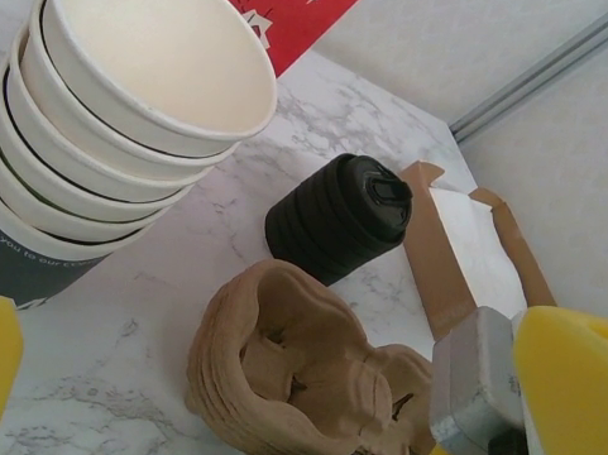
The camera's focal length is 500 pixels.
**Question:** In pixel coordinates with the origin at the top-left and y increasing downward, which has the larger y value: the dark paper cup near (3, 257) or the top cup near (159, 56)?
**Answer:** the dark paper cup

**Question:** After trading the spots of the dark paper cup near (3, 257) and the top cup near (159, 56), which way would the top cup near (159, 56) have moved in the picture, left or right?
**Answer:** left

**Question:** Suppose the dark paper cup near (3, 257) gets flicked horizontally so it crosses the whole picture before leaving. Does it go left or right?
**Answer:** right

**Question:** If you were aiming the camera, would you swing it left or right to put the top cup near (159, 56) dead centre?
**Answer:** left

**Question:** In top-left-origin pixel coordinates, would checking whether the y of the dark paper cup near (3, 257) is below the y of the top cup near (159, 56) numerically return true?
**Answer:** no

